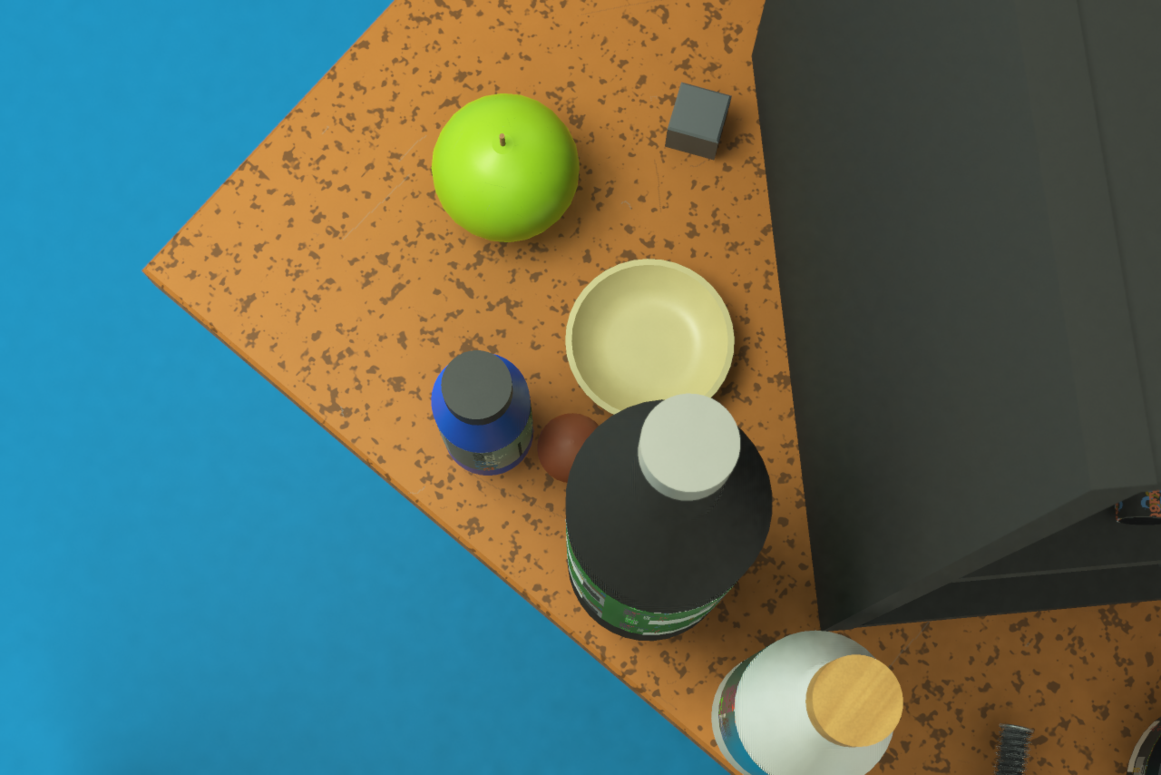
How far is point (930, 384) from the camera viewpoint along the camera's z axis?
0.522 metres

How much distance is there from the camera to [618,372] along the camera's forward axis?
0.810 m

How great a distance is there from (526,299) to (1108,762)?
35.0 centimetres

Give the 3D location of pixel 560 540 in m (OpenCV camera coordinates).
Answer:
(-0.009, 0.073, 0.796)

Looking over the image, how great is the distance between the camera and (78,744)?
1537mm

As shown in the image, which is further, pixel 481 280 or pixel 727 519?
pixel 481 280

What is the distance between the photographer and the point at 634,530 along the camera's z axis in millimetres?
572

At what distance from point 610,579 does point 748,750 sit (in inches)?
4.06

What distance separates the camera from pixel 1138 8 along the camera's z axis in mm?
401

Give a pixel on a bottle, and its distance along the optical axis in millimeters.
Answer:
(483, 412), 706 millimeters

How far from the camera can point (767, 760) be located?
0.634 metres

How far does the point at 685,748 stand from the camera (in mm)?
1538

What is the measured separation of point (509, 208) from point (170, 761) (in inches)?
36.79

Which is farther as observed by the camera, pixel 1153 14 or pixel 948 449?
pixel 948 449

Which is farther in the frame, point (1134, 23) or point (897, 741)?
point (897, 741)

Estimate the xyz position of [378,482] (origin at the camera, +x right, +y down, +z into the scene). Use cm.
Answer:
(-19.2, 9.0, 159.1)

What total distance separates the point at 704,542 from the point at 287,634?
1.051 meters

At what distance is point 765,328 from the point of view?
0.819 meters
